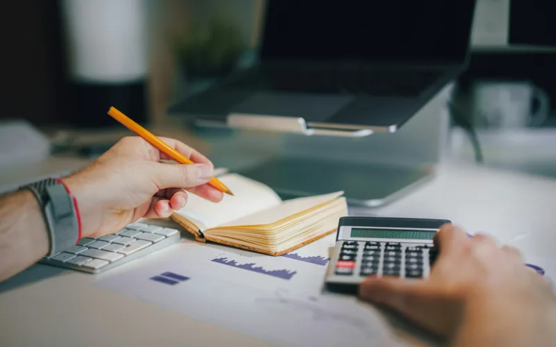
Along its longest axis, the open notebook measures 7.5 inches.
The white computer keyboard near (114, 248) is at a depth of 32.8 inches.
